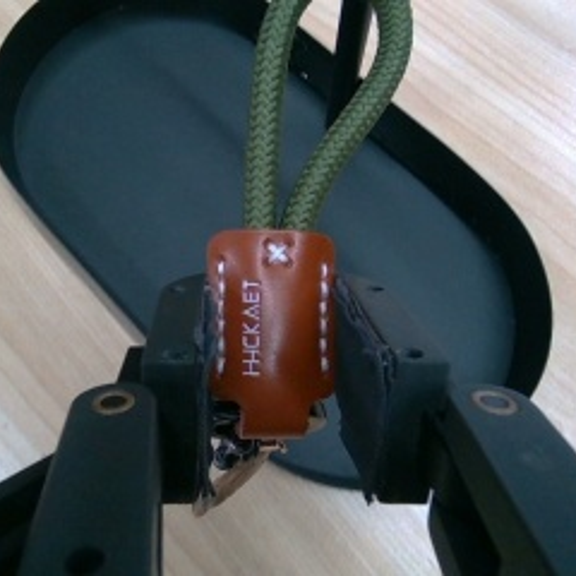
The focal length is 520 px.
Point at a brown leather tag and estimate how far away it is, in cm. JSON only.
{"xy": [267, 265], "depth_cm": 9.1}
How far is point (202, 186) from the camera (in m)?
0.267
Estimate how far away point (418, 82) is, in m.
0.272
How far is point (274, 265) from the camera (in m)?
0.091
